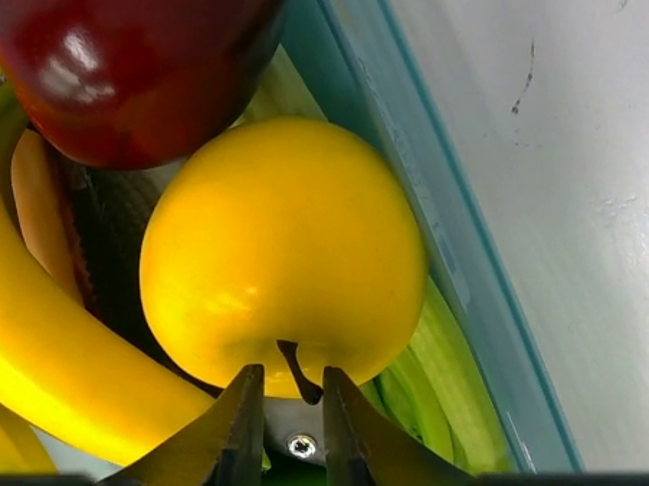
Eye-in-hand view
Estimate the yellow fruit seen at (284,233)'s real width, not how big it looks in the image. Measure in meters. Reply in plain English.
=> To fit around the yellow fruit seen at (284,233), the fingers should spread 0.080 meters.
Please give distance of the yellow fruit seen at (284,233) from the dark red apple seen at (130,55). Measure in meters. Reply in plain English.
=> The estimated distance from the dark red apple seen at (130,55) to the yellow fruit seen at (284,233) is 0.054 meters.
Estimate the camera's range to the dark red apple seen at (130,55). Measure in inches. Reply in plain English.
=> In camera coordinates, the dark red apple seen at (130,55) has a depth of 4.9 inches.
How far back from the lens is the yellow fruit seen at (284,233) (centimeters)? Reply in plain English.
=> The camera sees the yellow fruit seen at (284,233) at a depth of 14.3 centimeters.
